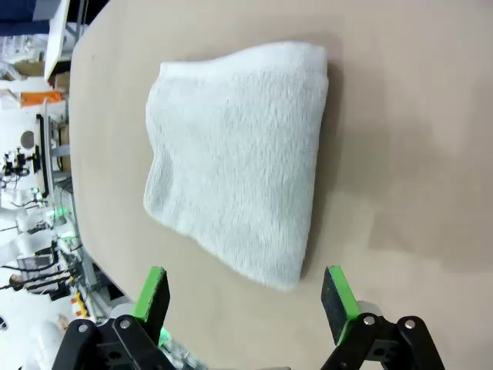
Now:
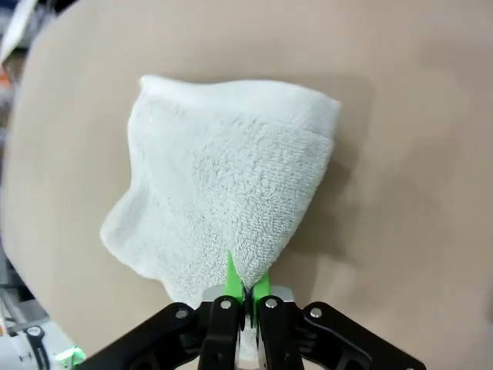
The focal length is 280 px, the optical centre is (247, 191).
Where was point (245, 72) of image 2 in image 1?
[245, 28]
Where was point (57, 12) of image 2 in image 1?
[90, 24]
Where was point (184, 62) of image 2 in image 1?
[197, 35]
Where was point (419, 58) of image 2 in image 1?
out of view
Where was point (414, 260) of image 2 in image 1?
[434, 175]
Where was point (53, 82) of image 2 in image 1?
[97, 83]
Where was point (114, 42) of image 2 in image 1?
[139, 35]
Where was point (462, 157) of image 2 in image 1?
[463, 57]
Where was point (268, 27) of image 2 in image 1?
out of view
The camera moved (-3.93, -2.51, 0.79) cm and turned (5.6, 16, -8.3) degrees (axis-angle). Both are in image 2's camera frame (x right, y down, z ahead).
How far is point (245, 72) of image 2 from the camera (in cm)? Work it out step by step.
Match in image 1: (245, 28)
Lens distortion: too large to triangulate
Estimated depth ≈ 20.1 cm
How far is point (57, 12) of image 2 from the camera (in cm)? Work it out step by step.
Match in image 1: (90, 24)
Lens distortion: too large to triangulate
Estimated depth ≈ 87.2 cm
